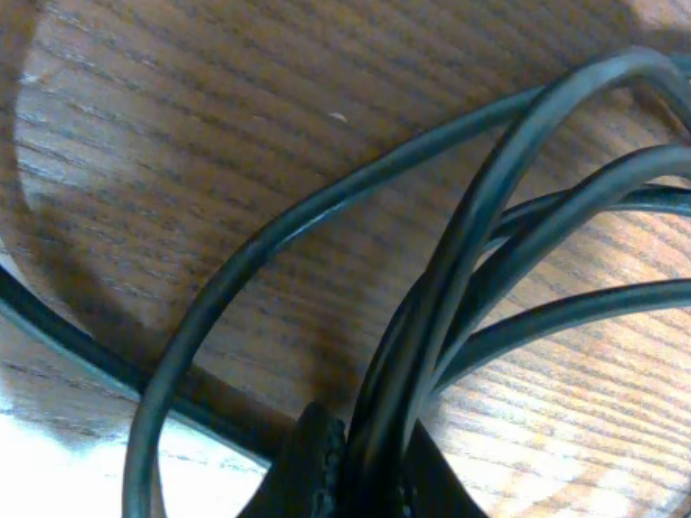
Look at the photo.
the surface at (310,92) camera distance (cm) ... 8
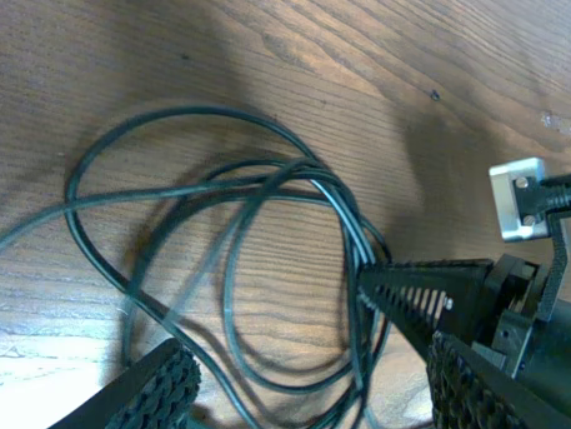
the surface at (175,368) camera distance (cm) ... 9
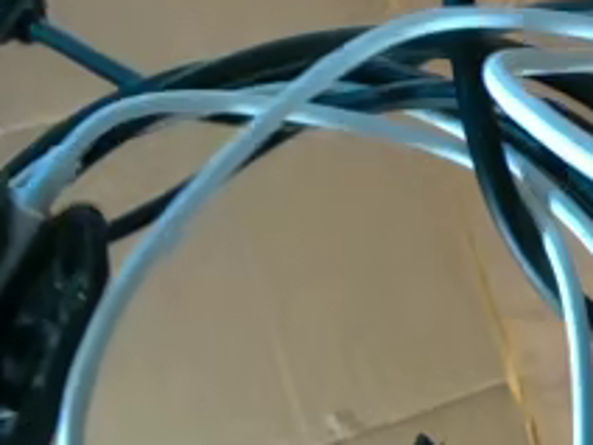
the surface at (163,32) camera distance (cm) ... 95
